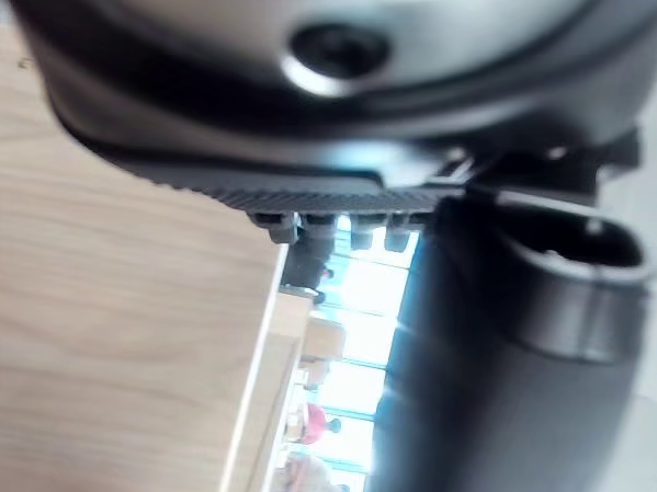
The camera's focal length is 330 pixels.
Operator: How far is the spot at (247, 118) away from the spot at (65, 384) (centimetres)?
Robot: Estimated: 21.8 cm.
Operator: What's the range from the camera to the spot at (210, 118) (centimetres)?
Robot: Looks like 4.2 cm.
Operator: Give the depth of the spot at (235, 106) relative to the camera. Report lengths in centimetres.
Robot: It's roughly 4.1 cm from the lens.
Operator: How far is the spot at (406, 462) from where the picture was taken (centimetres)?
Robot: Maybe 5.7 cm.
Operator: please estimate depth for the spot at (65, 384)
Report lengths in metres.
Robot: Estimated at 0.185 m.
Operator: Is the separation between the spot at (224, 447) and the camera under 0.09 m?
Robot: No.
